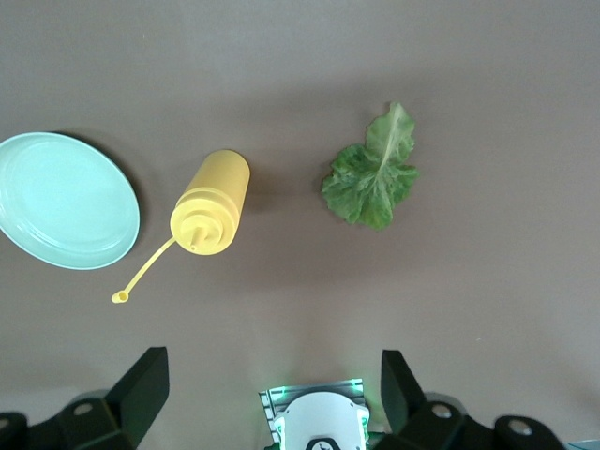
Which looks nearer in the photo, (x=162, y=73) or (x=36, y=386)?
(x=162, y=73)

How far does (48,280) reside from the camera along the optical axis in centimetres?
56.2

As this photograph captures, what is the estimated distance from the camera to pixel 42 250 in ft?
1.701

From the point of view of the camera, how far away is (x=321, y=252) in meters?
0.549

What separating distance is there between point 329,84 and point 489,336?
511mm

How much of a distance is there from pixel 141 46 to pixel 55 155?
0.182 metres

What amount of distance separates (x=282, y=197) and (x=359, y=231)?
12.4 cm

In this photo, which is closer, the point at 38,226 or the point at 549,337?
the point at 38,226

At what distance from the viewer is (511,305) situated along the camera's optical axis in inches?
23.78

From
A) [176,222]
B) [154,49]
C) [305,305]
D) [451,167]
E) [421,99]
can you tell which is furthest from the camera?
[305,305]

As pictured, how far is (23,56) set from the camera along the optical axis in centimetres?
41.9

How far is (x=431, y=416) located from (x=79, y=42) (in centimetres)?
50.3

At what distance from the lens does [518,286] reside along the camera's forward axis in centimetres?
58.7

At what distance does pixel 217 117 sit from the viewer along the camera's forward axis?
0.455m

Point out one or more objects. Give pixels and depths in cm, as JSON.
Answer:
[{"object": "lettuce leaf", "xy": [373, 173], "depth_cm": 47.6}]

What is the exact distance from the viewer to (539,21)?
41.2 cm

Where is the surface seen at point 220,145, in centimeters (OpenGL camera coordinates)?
(-10.6, 10.5, -47.2)

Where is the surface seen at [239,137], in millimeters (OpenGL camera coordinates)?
(-81, 115, -467)
